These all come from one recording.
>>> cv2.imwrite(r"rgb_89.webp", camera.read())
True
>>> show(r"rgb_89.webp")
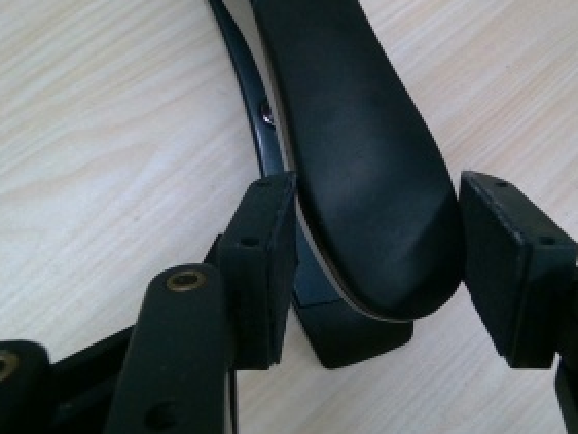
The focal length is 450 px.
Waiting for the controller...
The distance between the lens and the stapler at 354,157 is 10.3cm.
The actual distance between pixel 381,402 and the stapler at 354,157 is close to 11.3cm.
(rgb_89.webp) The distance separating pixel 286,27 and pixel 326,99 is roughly 3.2cm.
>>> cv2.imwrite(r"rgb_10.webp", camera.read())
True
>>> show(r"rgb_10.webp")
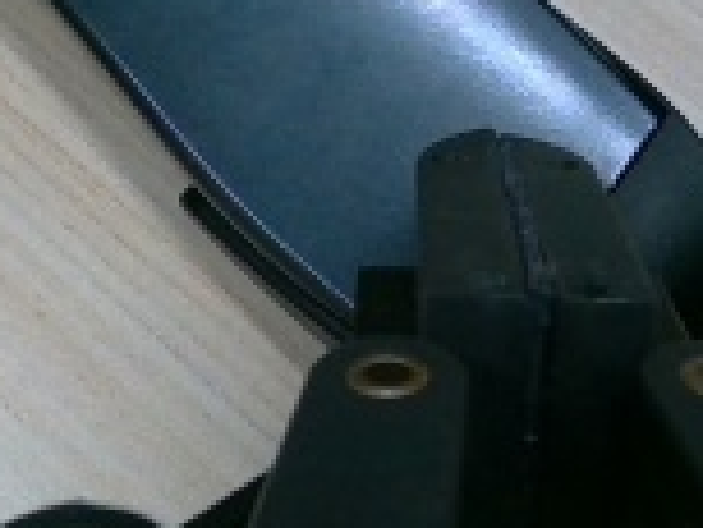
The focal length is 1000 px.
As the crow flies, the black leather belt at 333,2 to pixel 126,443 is 5.9cm.
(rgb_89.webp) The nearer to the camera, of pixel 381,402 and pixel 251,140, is pixel 381,402.
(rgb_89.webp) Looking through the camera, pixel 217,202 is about 19.8cm away.
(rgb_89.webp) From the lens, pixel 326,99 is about 11.3cm away.
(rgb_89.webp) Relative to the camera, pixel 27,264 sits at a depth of 19.3cm.
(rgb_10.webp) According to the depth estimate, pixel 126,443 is 12.4cm from the camera.
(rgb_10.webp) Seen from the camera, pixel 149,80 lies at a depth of 11.9cm.
